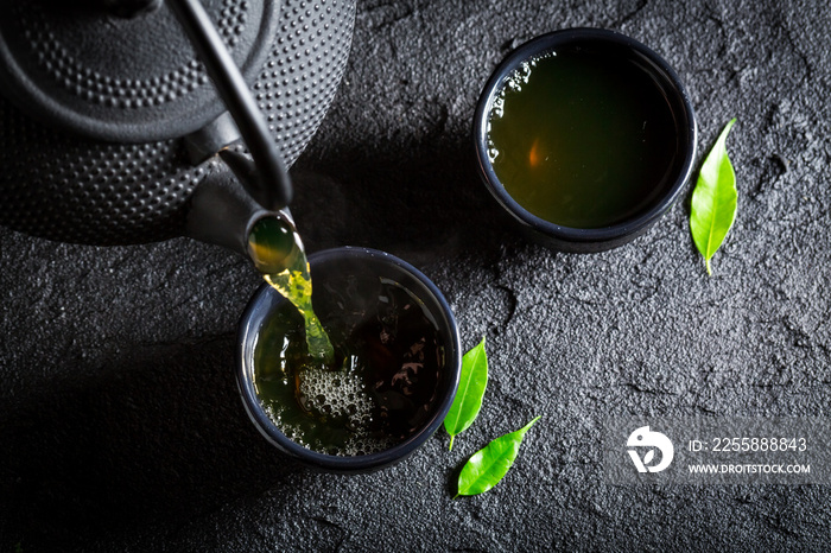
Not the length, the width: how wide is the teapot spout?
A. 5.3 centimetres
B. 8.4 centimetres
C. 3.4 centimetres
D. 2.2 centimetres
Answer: D
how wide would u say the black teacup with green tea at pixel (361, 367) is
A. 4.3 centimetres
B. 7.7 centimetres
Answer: B
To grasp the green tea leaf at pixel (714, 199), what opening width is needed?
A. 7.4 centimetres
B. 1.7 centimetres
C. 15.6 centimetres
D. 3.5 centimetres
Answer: B
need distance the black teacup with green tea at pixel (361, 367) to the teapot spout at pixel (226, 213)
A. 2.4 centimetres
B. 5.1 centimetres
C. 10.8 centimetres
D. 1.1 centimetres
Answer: C
